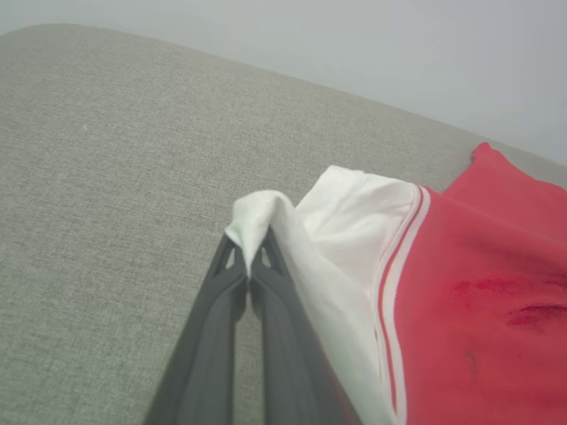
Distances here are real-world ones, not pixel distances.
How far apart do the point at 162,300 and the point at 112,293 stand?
0.026m

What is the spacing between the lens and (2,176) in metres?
0.176

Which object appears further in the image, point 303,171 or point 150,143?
point 303,171

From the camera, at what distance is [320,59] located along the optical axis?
569 millimetres

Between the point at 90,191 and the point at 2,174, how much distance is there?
5.8 centimetres

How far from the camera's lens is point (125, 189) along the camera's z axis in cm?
19.5

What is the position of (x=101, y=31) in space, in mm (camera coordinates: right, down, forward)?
(-251, -251, 390)

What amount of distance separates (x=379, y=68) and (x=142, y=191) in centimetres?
53.5

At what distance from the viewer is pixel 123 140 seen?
224mm

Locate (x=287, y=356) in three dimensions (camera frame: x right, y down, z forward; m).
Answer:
(0.001, 0.029, 0.062)

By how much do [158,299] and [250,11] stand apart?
540mm

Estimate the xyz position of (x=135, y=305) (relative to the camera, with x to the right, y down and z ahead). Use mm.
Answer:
(-77, 48, 152)

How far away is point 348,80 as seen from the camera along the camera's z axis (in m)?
0.595

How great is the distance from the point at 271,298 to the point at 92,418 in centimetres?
11.5

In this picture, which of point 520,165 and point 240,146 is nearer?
point 240,146

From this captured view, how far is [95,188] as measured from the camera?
0.189 m

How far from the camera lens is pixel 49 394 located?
4.77 inches

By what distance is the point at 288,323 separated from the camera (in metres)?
0.067

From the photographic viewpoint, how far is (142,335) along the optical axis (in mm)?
145

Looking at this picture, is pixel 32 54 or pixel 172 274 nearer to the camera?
pixel 172 274

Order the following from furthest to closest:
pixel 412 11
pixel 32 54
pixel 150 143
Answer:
pixel 412 11 → pixel 32 54 → pixel 150 143

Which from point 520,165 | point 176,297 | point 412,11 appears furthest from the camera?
point 412,11

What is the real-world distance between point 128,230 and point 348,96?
1.160ft
